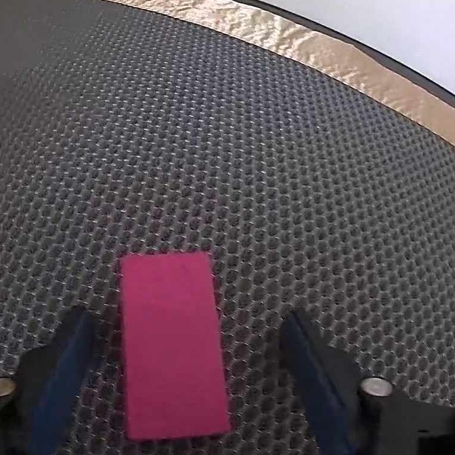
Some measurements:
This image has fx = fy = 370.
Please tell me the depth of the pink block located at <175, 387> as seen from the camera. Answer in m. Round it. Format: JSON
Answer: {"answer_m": 0.09}
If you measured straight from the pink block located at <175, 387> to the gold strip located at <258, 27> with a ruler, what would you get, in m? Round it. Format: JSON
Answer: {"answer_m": 0.23}
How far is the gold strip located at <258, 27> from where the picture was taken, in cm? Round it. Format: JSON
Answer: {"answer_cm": 23}
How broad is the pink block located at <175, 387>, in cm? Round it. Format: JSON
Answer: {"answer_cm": 3}
